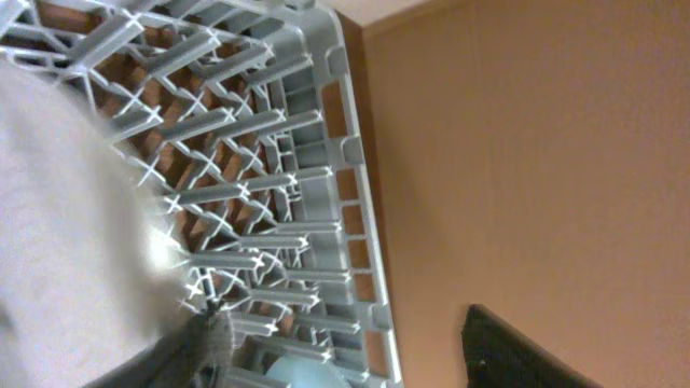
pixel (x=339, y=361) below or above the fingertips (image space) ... Below.
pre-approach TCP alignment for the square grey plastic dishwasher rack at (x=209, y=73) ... Left by 12.7 centimeters, then up by 3.7 centimeters.
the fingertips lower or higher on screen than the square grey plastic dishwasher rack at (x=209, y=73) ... Lower.
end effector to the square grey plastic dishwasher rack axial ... 27.4 centimeters.
